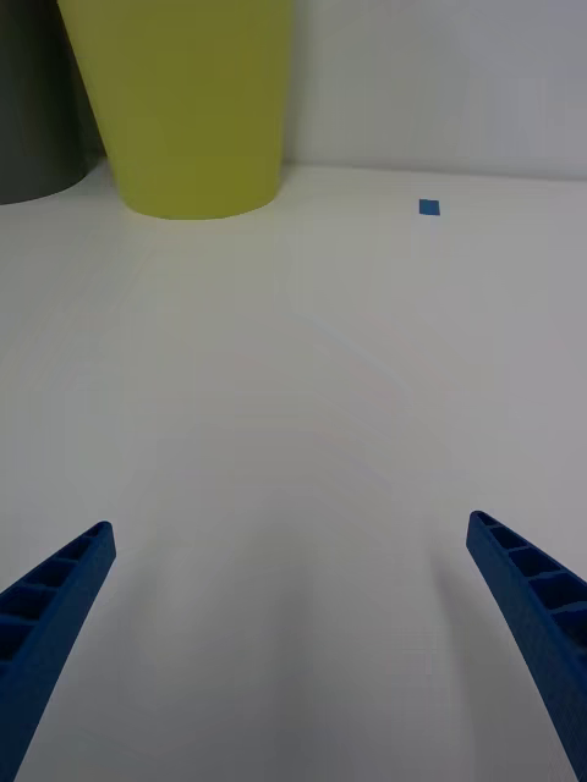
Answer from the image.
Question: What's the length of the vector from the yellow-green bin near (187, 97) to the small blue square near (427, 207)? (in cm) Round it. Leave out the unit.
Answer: 24

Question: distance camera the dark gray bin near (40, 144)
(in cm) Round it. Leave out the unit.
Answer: 44

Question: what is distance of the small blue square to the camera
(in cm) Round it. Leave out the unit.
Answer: 46

